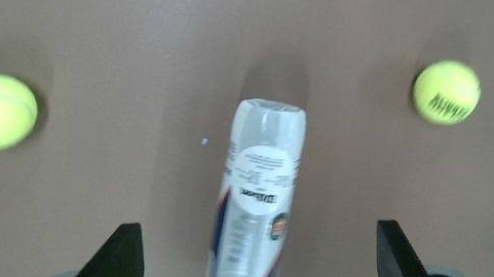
Do you know how far the fingertips are from the can located at x=267, y=136?
Options: 85.8 cm | 22.0 cm | 43.4 cm | 169.4 cm
22.0 cm

